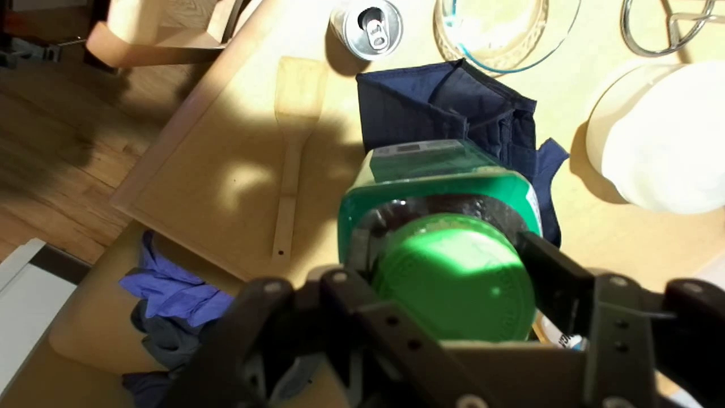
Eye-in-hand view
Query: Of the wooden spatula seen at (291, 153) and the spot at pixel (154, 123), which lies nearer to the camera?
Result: The wooden spatula seen at (291, 153)
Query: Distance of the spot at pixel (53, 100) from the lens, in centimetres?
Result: About 123.2 cm
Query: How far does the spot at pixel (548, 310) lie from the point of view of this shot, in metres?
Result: About 0.137 m
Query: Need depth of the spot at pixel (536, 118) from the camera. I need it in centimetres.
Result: About 61.4 cm
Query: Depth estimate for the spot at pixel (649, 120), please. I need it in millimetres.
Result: About 537 mm
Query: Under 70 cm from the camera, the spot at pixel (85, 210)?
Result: No
